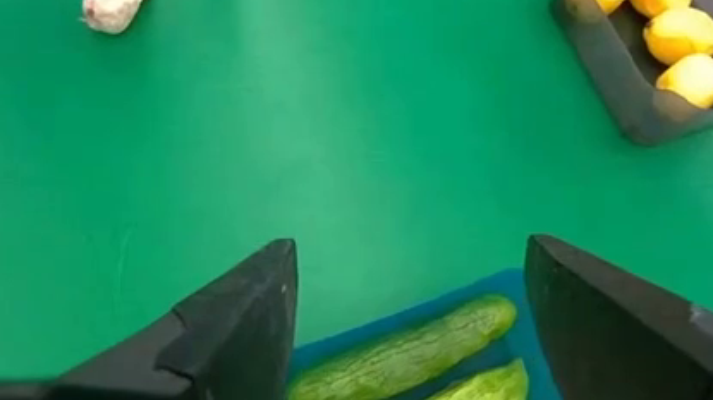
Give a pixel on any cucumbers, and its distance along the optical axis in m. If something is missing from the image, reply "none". (399, 356), 0.363 meters
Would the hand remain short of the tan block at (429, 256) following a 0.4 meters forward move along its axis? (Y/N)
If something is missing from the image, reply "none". none
